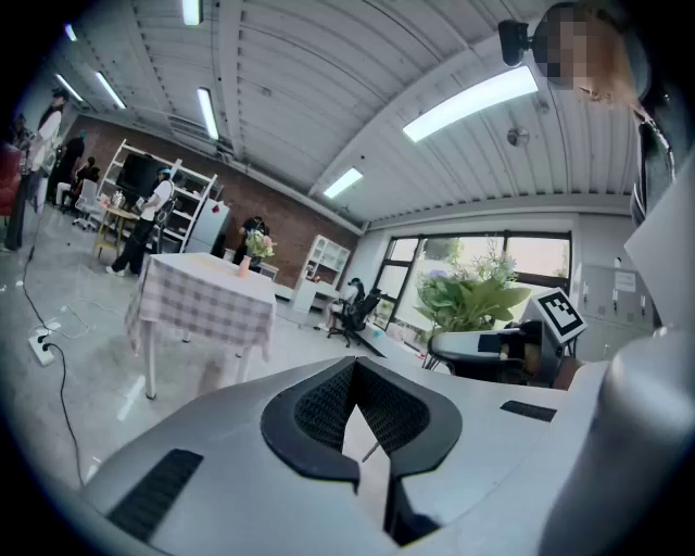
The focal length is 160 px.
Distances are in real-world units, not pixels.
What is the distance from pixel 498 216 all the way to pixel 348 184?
2390 millimetres

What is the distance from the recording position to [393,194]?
9.476 ft

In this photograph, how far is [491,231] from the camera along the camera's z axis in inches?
83.71

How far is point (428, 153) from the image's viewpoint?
1692 mm

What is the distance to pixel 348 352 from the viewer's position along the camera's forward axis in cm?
252.4

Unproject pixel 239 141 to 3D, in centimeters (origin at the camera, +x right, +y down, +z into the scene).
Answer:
(-224.3, -276.0, 236.3)

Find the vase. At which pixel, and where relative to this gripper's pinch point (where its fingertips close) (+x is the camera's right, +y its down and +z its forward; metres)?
[244, 265], offset (-0.655, -0.129, 0.794)

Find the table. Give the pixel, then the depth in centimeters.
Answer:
[200, 300], 53.3 centimeters

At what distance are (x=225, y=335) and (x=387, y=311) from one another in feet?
10.406

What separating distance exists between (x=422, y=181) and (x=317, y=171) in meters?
2.052

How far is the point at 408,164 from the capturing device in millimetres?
2021

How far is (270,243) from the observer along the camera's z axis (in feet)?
3.272

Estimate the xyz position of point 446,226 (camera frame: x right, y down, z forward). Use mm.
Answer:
(1735, -929, 2640)

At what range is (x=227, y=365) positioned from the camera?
1.156 meters

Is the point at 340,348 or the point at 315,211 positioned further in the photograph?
the point at 315,211

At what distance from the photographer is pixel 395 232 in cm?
382.1

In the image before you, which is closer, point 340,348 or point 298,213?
point 340,348

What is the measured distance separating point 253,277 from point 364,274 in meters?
3.213

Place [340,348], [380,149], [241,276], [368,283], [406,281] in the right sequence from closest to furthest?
[241,276] < [380,149] < [340,348] < [406,281] < [368,283]
